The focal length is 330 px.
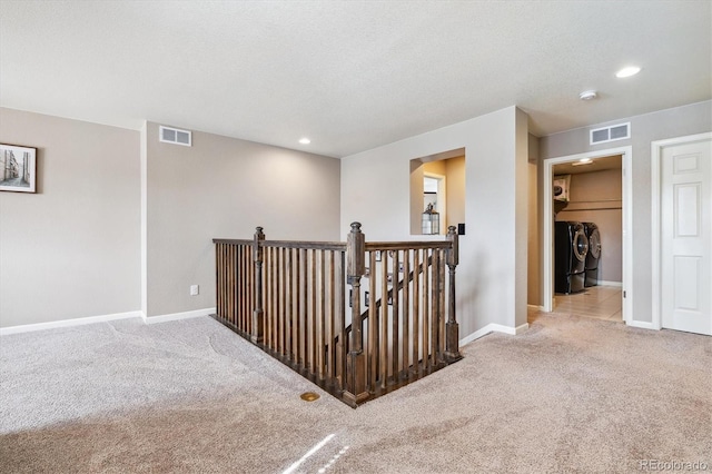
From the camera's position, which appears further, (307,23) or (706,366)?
(706,366)

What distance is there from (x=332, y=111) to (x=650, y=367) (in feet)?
11.6

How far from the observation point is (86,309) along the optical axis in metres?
3.83

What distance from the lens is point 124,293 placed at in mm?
4059

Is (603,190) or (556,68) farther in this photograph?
(603,190)

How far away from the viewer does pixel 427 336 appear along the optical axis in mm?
2592

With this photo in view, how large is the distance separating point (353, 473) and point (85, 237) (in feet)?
13.3

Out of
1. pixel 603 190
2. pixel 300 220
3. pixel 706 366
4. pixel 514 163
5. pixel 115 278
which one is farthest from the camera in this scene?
pixel 603 190

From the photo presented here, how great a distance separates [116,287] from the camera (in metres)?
4.01

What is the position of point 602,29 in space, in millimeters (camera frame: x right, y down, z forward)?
(1543, -1299, 2074)

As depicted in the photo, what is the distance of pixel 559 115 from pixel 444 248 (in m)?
2.22

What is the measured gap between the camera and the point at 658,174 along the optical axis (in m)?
3.48

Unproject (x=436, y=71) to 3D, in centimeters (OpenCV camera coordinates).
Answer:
(64, -131, 263)

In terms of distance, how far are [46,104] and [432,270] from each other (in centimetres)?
409

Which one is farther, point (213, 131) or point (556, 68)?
point (213, 131)

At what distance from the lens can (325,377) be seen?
2365 millimetres

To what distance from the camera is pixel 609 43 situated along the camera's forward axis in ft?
7.29

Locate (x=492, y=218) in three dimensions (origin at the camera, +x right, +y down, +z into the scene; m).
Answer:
(1.46, -0.20, 3.54)

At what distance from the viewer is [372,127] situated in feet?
13.3

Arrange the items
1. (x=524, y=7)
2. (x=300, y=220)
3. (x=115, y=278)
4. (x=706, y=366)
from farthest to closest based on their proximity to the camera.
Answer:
(x=300, y=220) → (x=115, y=278) → (x=706, y=366) → (x=524, y=7)

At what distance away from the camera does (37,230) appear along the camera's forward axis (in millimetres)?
3559

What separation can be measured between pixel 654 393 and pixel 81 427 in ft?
11.0

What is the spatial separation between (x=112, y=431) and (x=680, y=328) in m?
4.92
